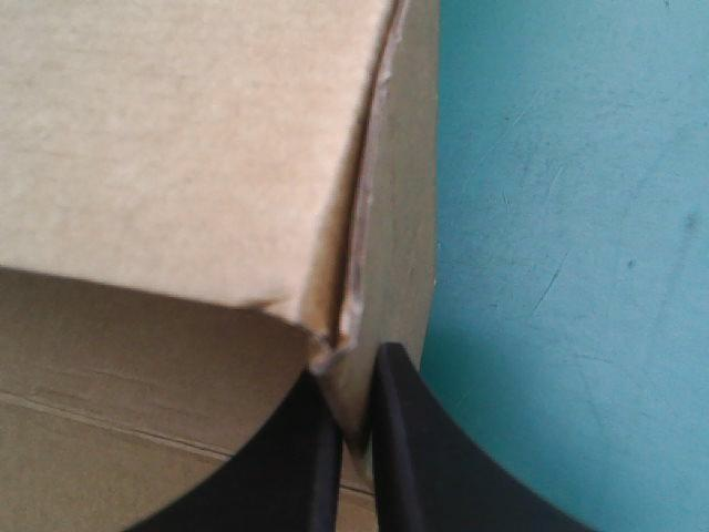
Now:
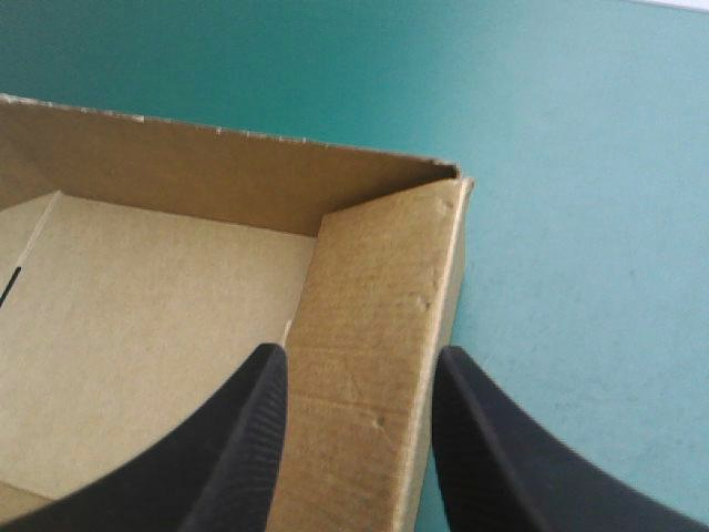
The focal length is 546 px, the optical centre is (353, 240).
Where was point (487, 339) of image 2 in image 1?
[536, 68]
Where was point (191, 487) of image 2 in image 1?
on the gripper
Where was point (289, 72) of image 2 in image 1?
out of view
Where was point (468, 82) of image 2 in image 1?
out of view
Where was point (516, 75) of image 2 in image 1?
out of view
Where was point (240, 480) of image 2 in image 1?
on the gripper
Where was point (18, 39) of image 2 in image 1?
out of view
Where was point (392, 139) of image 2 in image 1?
out of view
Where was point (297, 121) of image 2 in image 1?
out of view
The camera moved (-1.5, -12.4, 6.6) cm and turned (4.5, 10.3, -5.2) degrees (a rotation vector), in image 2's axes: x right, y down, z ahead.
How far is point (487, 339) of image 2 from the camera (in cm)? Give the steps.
Match in image 1: (536, 68)
Lens distortion: small
Corrected for the turn = (536, 68) rotated by (-4.5, -10.3, 5.2) degrees = (441, 132)
Parallax in y = 132 − 339 = -207 px
Pixels from centre = 132 − 240 = -108 px
Depth = (focal length × move down − pixels from centre × move ahead) ÷ parallax = (546 × (-12.4) − (-108) × 6.6) ÷ (-207) = (-6770.4 − (-712.8)) ÷ (-207) = -6057.6 ÷ (-207) = 29.3 cm
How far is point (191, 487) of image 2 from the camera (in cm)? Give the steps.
Match in image 1: it moves with the camera, so can't triangulate
Estimated depth ≈ 6.7 cm
